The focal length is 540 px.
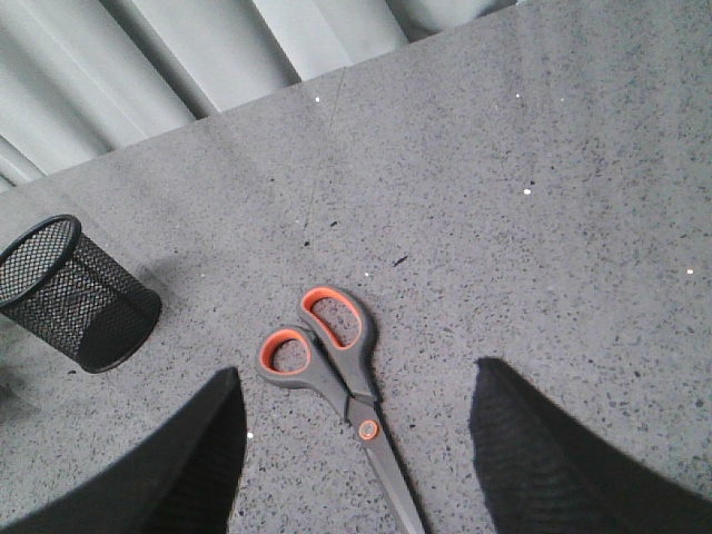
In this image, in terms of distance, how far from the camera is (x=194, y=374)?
1.270 ft

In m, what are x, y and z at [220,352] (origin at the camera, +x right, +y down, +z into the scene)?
(-0.100, 0.069, 0.391)

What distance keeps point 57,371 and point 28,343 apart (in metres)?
0.08

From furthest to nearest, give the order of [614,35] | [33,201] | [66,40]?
[33,201] → [66,40] → [614,35]

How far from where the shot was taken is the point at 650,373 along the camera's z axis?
9.96 inches

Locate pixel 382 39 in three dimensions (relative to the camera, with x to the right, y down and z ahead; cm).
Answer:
(2.3, -23.1, 58.5)

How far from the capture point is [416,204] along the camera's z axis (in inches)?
15.78

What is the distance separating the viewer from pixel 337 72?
0.59m

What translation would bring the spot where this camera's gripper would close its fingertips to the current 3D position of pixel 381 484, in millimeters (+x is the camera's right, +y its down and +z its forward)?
(10, 82, 155)

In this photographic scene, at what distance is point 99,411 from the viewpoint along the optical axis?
1.331 feet

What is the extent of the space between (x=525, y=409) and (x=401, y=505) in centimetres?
19.7

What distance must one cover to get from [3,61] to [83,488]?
75.6 centimetres

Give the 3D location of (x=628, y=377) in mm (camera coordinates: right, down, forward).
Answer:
(125, 57, 256)

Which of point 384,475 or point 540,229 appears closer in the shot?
point 384,475

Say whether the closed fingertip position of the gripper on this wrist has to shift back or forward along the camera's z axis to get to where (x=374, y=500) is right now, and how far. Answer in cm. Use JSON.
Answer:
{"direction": "forward", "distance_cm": 15.5}

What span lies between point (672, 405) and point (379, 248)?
0.670ft

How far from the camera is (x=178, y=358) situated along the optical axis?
0.41 metres

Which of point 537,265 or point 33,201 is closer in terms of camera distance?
point 537,265

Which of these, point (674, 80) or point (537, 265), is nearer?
point (537, 265)

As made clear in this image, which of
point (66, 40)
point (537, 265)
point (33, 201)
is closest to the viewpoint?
point (537, 265)

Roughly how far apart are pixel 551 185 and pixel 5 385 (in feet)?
1.59

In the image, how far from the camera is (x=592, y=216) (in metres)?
0.32

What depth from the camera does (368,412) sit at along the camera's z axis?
0.976ft

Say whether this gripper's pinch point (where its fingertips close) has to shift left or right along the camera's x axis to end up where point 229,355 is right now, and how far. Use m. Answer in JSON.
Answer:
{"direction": "left", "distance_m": 0.093}

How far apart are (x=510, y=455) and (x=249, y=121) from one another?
57.1 centimetres

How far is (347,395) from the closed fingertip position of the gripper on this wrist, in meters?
0.20

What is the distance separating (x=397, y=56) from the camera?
1.832 ft
